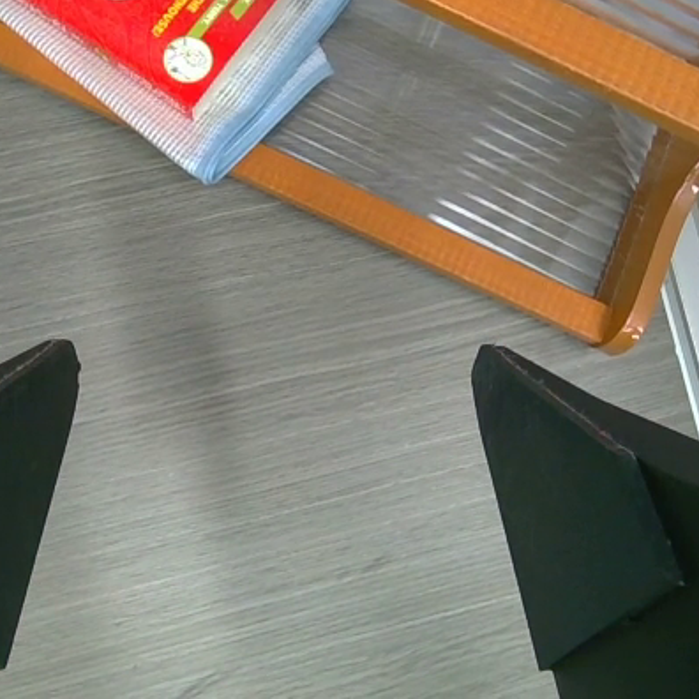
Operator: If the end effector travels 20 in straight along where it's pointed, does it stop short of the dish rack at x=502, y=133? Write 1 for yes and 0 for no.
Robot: 0
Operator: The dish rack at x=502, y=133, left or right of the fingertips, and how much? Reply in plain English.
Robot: 4.8 in right.
